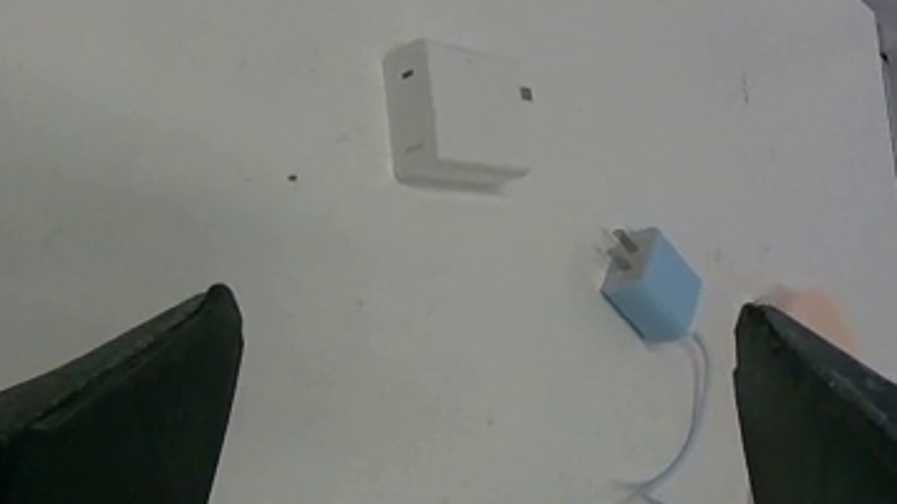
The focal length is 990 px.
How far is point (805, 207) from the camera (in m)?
0.689
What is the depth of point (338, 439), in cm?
36.4
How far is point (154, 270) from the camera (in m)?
0.325
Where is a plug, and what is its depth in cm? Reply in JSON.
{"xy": [653, 286], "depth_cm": 48.7}
